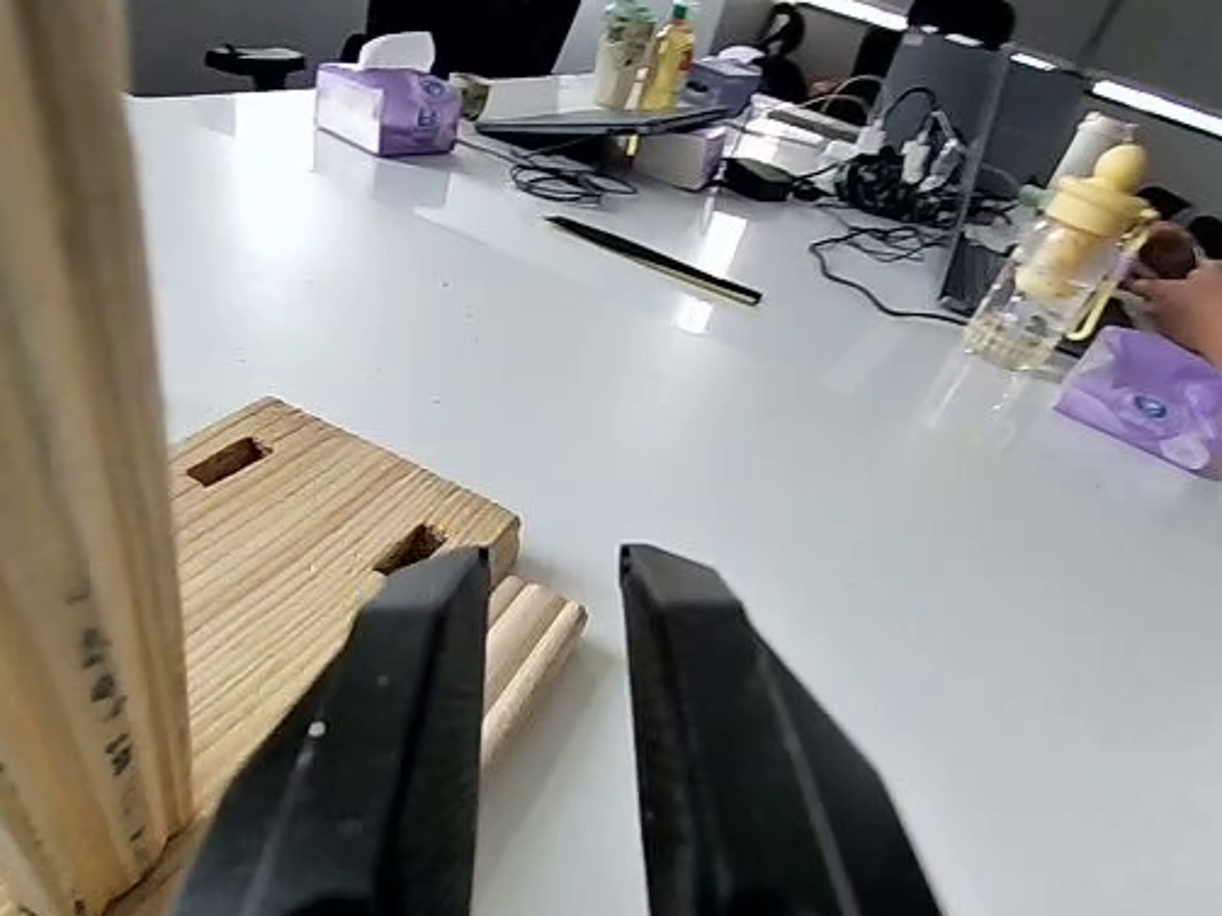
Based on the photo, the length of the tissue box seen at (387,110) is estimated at 14 centimeters.
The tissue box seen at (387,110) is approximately 8 centimeters in width.
